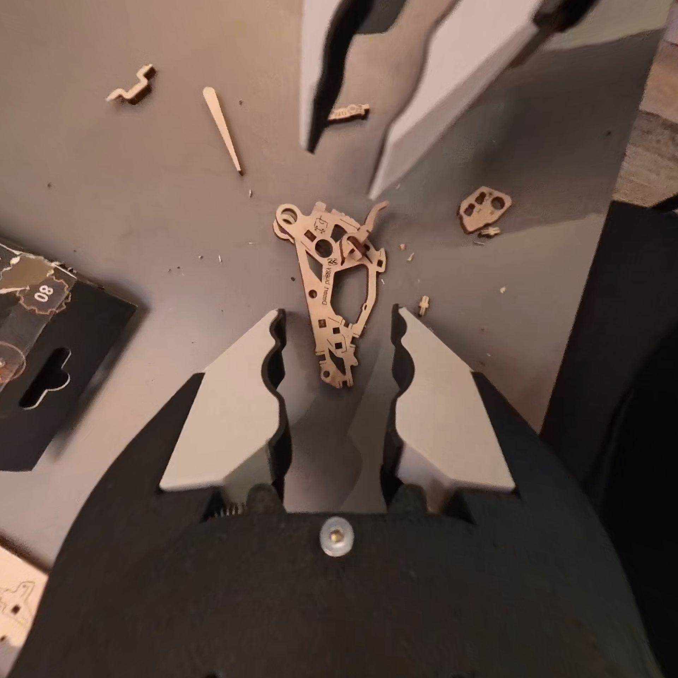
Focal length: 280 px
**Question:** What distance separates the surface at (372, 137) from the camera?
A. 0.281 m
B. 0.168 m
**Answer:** B. 0.168 m

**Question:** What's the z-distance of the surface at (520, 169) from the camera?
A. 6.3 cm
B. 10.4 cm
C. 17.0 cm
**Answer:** C. 17.0 cm

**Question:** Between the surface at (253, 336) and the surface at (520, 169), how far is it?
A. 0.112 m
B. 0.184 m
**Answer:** B. 0.184 m

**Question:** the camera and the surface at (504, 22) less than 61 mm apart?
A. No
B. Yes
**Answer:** A. No

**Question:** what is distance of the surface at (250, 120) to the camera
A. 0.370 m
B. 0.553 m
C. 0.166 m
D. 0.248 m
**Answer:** C. 0.166 m

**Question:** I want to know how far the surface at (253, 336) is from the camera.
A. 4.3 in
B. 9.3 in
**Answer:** A. 4.3 in

